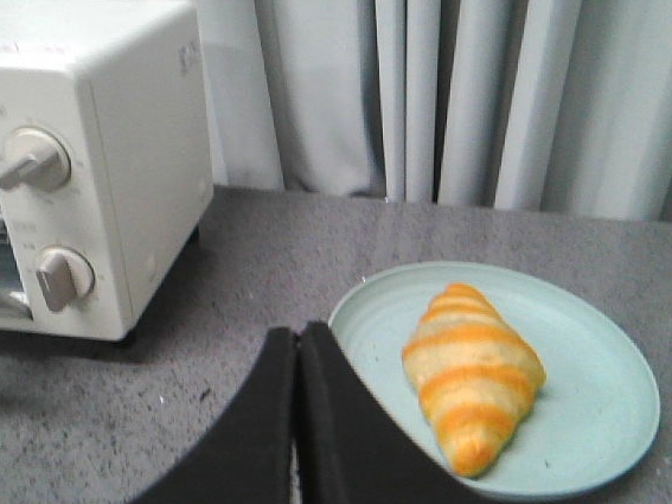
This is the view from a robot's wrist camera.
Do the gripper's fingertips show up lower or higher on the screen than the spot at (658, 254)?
lower
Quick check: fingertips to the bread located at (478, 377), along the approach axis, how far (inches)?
approximately 7.0 inches
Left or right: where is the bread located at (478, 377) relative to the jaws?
right
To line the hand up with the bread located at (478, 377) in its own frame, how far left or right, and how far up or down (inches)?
right 4.0 inches / down 5.3 inches
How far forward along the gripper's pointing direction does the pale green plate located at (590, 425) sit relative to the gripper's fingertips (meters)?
approximately 0.180 meters
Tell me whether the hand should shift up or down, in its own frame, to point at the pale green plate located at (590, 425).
down
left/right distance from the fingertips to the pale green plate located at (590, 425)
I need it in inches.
right 6.8 inches
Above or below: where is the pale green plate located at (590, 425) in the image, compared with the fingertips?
below
